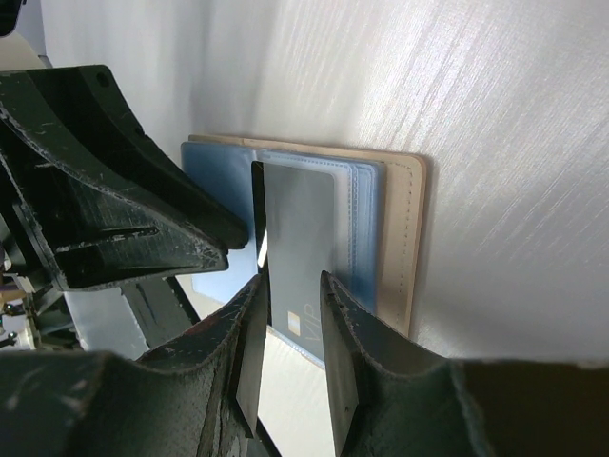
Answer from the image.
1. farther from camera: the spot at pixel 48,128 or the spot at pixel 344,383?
Looks like the spot at pixel 48,128.
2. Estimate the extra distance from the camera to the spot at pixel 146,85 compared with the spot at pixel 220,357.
My estimate is 210 millimetres.
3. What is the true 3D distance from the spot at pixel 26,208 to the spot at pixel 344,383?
It's about 162 millimetres.
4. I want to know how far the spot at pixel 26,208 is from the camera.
About 163 millimetres.
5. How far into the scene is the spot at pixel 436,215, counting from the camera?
I'd say 119 millimetres.
